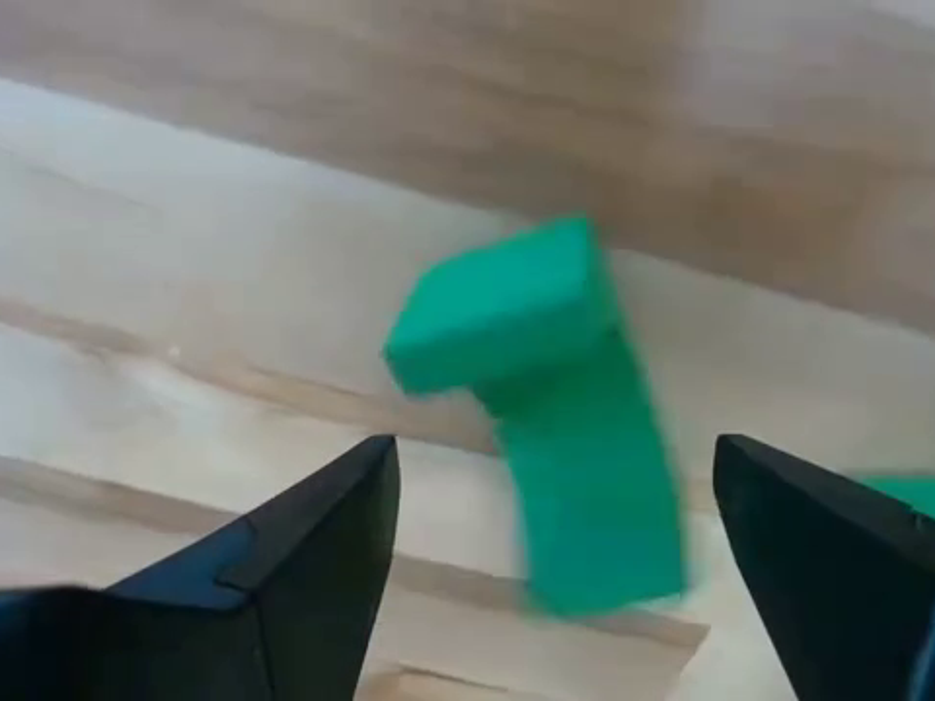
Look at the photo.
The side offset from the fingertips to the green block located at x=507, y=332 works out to 1.0 cm left.
